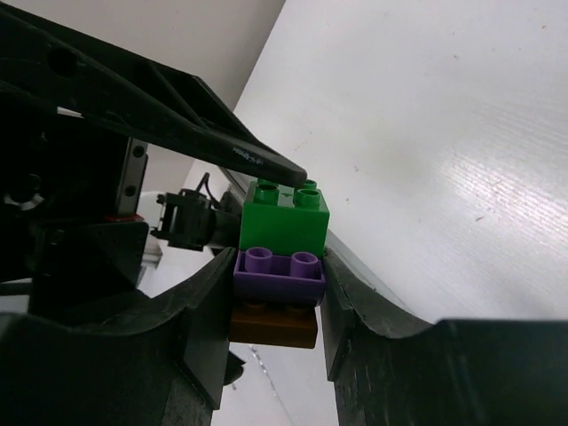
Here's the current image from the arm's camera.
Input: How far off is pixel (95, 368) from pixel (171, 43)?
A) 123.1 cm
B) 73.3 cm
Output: B
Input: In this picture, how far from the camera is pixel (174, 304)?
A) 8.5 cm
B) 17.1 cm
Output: A
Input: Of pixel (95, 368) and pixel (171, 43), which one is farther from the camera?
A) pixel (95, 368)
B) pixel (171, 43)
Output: B
